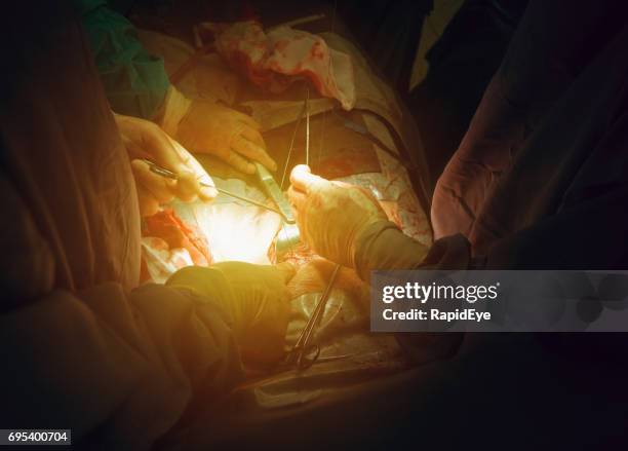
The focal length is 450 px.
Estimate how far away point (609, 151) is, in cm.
29.4
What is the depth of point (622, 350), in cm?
25.1
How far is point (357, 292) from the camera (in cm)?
53.8
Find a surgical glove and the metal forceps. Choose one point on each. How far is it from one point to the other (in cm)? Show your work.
Surgical glove: pixel (349, 226), depth ≈ 52.1 cm
Metal forceps: pixel (221, 190), depth ≈ 53.6 cm
Offset in the image plane ≈ 15.6 cm
Depth offset = 53.6 − 52.1 = 1.5 cm
Total distance = √(offset in the image plane² + depth offset²) = √(15.6² + 1.5²) = 15.7 cm
